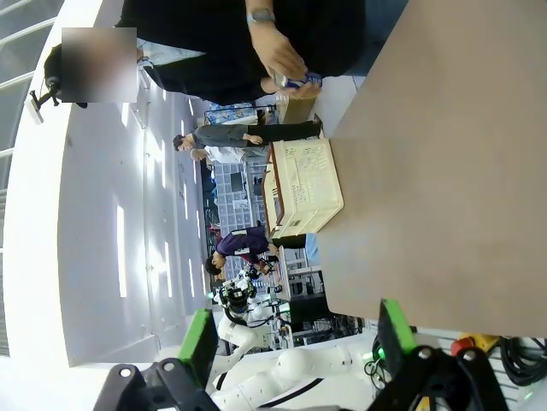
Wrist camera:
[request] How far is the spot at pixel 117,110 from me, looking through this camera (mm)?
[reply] 3338 mm.
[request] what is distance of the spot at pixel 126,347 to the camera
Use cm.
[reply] 274.8 cm.
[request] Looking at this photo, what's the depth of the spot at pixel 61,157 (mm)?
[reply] 1967 mm.
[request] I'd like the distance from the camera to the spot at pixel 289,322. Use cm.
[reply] 280.2 cm.
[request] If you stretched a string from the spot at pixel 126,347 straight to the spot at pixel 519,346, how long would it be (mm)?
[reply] 3288 mm.
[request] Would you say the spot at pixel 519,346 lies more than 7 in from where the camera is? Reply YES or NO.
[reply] YES.
